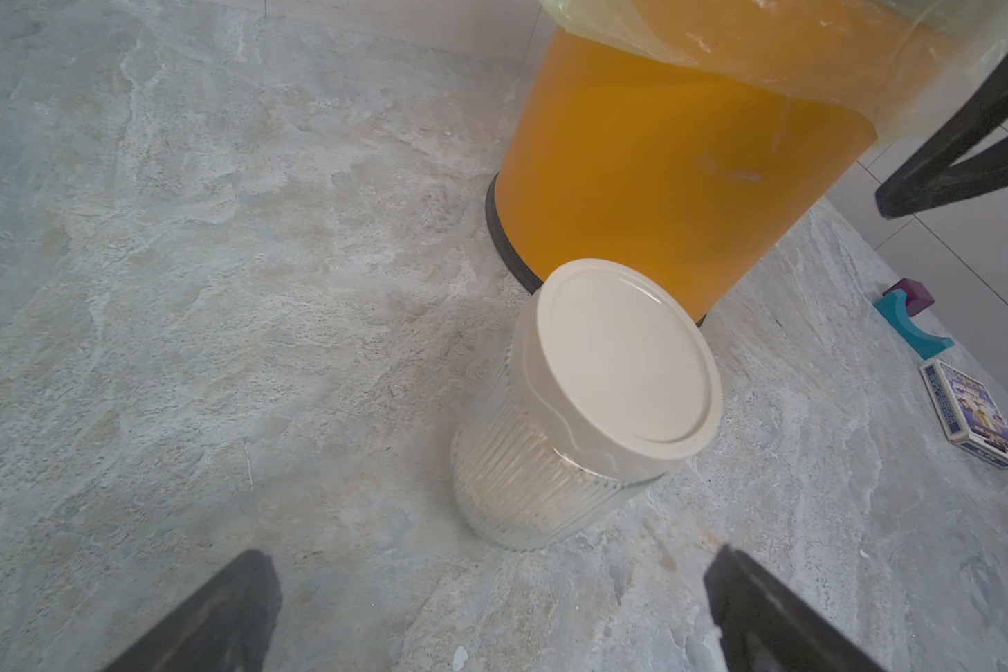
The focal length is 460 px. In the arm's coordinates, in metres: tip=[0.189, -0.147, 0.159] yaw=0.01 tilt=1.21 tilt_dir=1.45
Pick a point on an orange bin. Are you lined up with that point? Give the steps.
Orange bin: pixel (677, 153)
Where the gripper would land if lowered straight down: (385, 654)
Gap right in the picture ~ 0.119 m
Gap up in the picture ~ 0.220 m
Picture right, in the arm's axes = (cos(yaw), sin(yaw)) = (cos(0.01), sin(0.01)) = (1.000, 0.010)
Picture up, in the arm's axes = (-sin(yaw), cos(yaw)) = (-0.010, 1.000)
Move = gap right * picture right + gap up * picture up = 0.119 * (1.000, 0.010) + 0.220 * (-0.010, 1.000) = (0.117, 0.221) m
Goal = tip + move = (0.189, -0.147) + (0.117, 0.221) = (0.306, 0.074) m
Distance to move = sqrt(0.117**2 + 0.221**2) = 0.250 m
Lined up (within 0.02 m)? 0.250 >= 0.02, so no
